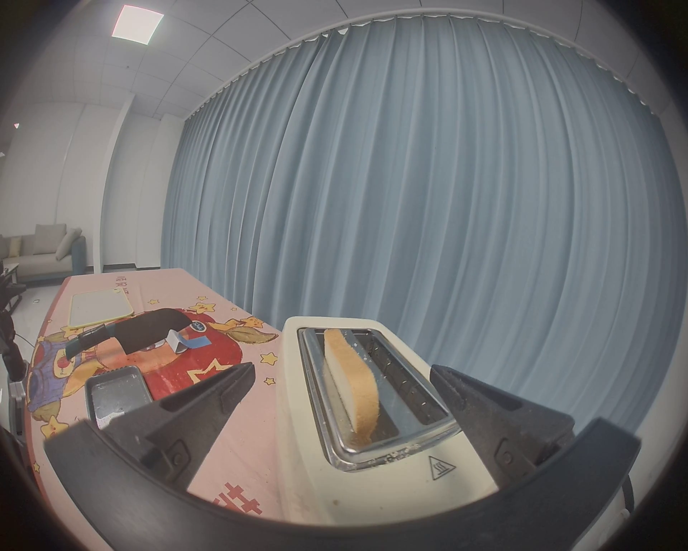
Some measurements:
**Question:** If I'm looking through this camera, how far away is the point at (408, 110), in m? Round it. Reply in plain English.
**Answer:** The z-distance from the camera to the point at (408, 110) is 0.72 metres.

**Question:** Of the bread at (352, 384) and the point at (395, 315), which is a longer way from the camera? Reply in plain English.
**Answer:** Comparing the bread at (352, 384) with the point at (395, 315), the object at greater depth is the point at (395, 315).

**Question:** how far past the point at (316, 330) is the point at (238, 227), depth-wise
[m] Round it. Reply in plain English.
**Answer:** From the viewpoint, the point at (238, 227) is farther than the point at (316, 330) by approximately 1.08 metres.

**Question:** between the point at (242, 122) and the point at (178, 208) which is further from camera
Reply in plain English.
**Answer:** Of the point at (242, 122) and the point at (178, 208), the more remote from the camera is the point at (178, 208).

**Question:** Depth reading at the point at (255, 125), in m? Round it. Reply in plain English.
**Answer:** The point at (255, 125) lies at roughly 1.16 metres from the camera.

